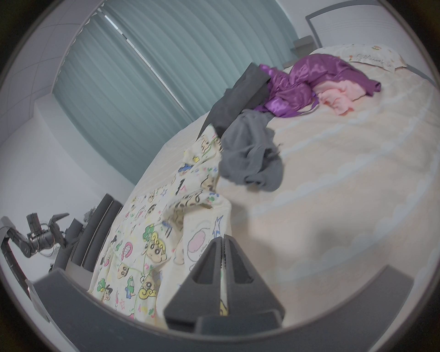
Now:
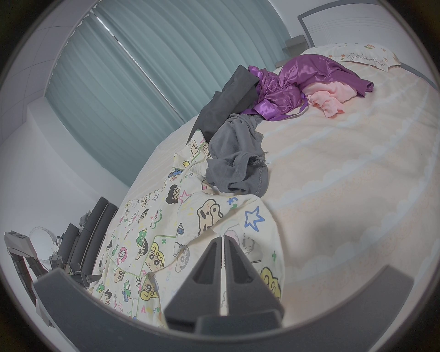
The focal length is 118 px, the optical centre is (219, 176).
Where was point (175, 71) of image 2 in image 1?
[183, 70]
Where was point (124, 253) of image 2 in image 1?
[129, 248]
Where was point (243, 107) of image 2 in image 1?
[255, 103]
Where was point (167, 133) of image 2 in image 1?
[175, 131]
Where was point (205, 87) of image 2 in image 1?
[212, 85]
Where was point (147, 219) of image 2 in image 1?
[155, 214]
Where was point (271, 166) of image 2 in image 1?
[285, 160]
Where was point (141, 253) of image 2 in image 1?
[147, 248]
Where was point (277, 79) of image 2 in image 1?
[288, 77]
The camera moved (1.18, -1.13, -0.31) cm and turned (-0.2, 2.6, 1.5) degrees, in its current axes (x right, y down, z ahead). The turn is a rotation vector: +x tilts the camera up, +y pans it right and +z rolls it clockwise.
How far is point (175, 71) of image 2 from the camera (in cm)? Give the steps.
Same point in image 1: (183, 70)
Lens distortion: too large to triangulate
Depth by eye: about 95.3 cm
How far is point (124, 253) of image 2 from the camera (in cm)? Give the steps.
Same point in image 1: (129, 248)
Lens distortion: too large to triangulate
Depth by eye: about 21.5 cm
